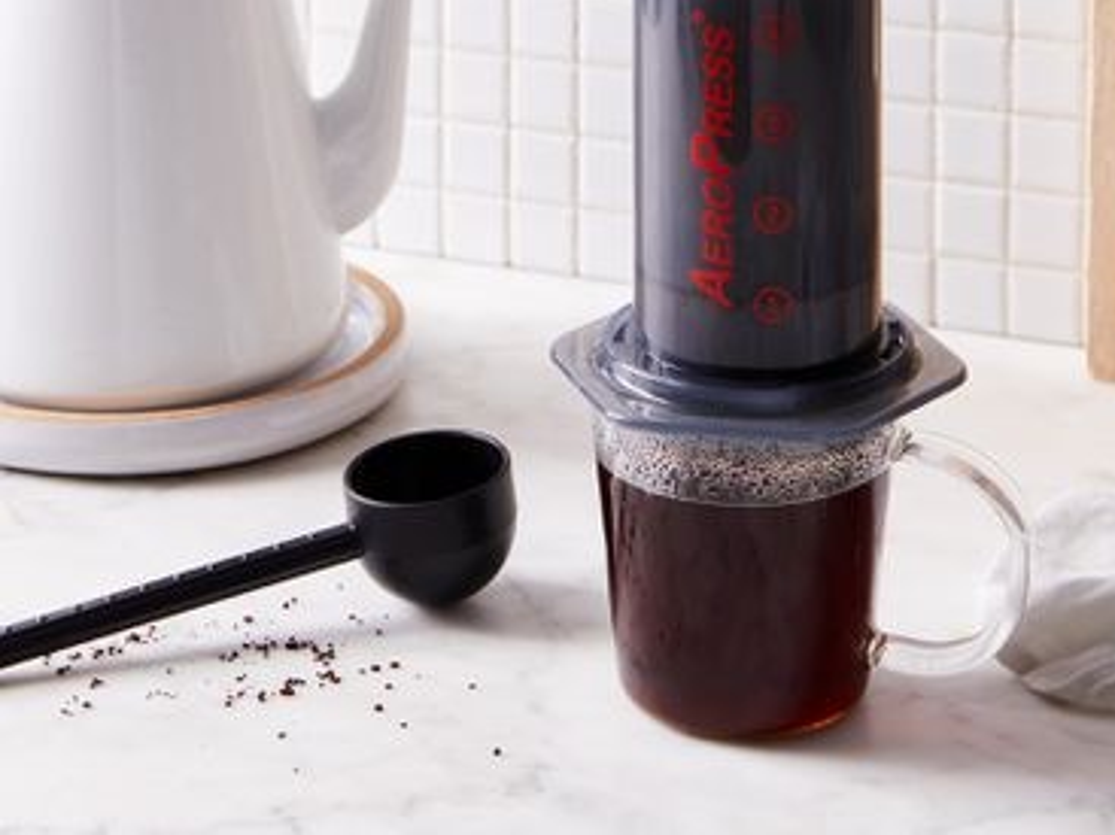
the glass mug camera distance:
1.27 m.
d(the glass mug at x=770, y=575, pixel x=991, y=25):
0.30 m.
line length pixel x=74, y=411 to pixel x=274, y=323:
0.06 m.
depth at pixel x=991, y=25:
1.53 m.
